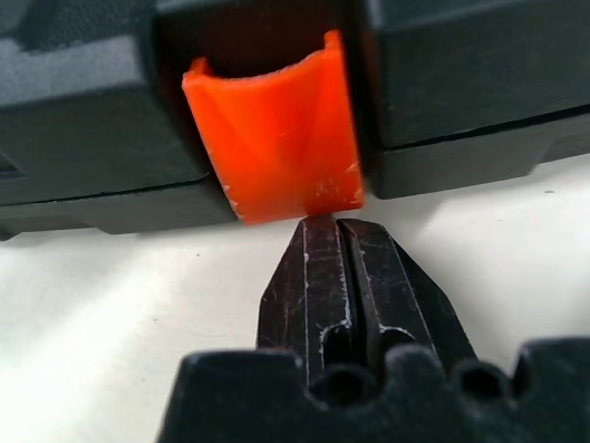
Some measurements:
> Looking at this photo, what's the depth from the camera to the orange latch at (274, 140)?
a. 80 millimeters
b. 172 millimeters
a
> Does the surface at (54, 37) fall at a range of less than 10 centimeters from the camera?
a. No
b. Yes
b
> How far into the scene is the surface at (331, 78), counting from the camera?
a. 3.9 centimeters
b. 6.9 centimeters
b
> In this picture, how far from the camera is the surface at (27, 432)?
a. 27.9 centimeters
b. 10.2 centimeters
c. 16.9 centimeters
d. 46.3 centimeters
b
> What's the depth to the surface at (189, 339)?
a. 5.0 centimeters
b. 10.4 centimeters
b
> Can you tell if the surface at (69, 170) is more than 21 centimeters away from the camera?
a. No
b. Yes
a
